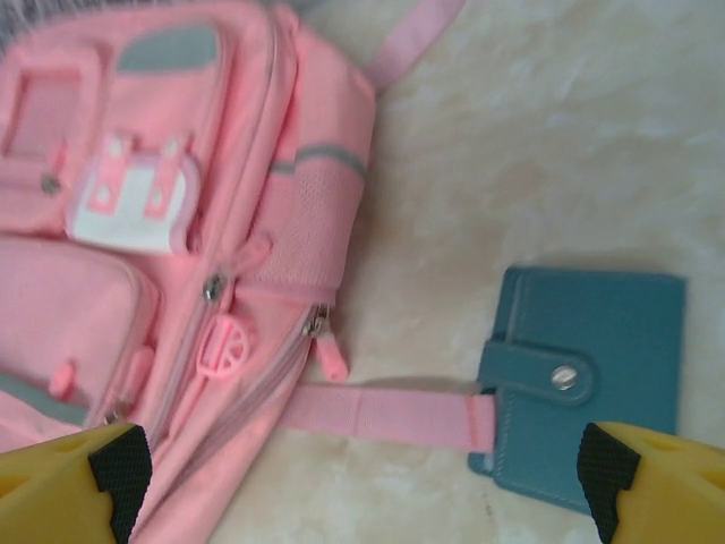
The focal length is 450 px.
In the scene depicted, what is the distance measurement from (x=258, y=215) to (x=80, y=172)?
0.16 metres

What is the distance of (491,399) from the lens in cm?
20.9

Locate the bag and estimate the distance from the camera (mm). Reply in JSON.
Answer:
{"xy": [147, 228], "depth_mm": 274}

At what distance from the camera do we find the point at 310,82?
0.27 meters

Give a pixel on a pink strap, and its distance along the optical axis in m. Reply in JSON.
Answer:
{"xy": [385, 408], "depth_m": 0.233}

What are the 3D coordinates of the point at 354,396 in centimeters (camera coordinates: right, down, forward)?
(-0.5, 6.5, 24.2)

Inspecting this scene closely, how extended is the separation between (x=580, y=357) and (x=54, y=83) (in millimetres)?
428

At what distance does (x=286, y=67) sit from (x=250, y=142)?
0.05 m

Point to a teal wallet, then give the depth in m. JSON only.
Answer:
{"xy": [589, 363], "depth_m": 0.193}

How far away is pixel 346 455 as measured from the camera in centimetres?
23.7

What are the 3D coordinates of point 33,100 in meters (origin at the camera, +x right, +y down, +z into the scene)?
(-0.271, -0.145, 0.363)

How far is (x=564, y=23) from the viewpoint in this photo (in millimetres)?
275

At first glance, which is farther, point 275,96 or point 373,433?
point 275,96

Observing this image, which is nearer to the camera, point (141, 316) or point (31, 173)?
point (141, 316)

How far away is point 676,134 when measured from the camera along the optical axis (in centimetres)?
22.7

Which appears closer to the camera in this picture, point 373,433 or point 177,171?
point 373,433

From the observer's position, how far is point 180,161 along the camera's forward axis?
0.27 m

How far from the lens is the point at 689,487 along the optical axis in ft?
0.21

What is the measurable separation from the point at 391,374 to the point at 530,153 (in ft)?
0.49

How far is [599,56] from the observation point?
0.26 m
